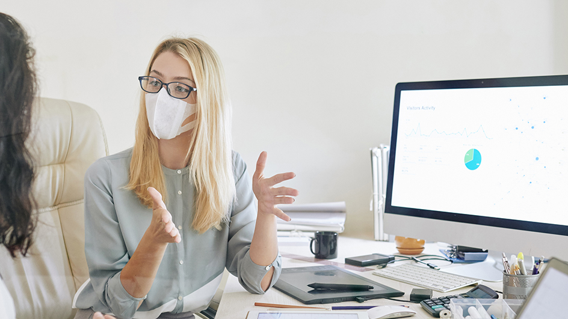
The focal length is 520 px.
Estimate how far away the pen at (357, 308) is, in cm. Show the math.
Opposite edges: (331, 307), (377, 306)
Physical size across the view ≈ 9.8 cm
Apparent size = √((377 − 331)² + (307 − 306)²) = 46 px
Depth = focal length × physical size / apparent size = 520 × 9.8 / 46 = 110.8 cm
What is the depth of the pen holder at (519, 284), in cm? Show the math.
Opposite edges: (502, 275), (540, 275)
Physical size across the view ≈ 8.2 cm
Apparent size = 540 − 502 = 38 px
Depth = focal length × physical size / apparent size = 520 × 8.2 / 38 = 112.2 cm
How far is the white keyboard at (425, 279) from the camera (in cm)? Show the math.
Opposite edges: (373, 272), (478, 281)
Physical size across the view ≈ 27.2 cm
Apparent size = √((478 − 373)² + (281 − 272)²) = 105 px
Depth = focal length × physical size / apparent size = 520 × 27.2 / 105 = 134.7 cm
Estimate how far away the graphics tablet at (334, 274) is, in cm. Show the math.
Opposite edges: (274, 285), (403, 294)
Physical size across the view ≈ 31.4 cm
Apparent size = √((403 − 274)² + (294 − 285)²) = 129 px
Depth = focal length × physical size / apparent size = 520 × 31.4 / 129 = 126.6 cm
